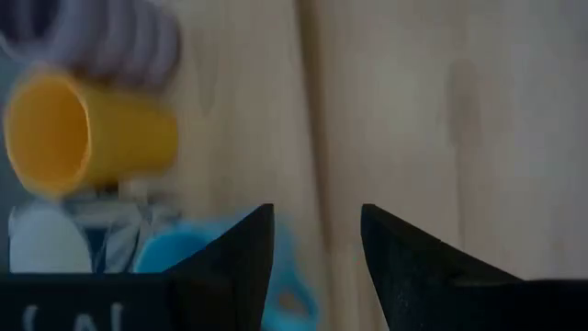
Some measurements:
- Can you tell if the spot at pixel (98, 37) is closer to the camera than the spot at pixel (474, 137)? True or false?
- True
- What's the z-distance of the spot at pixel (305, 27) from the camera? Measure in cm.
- 28.6 cm
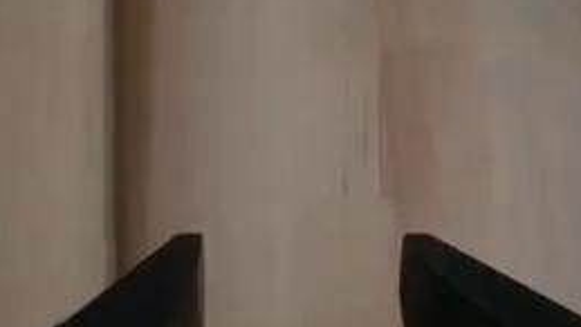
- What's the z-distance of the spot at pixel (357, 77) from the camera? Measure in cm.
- 34.4 cm
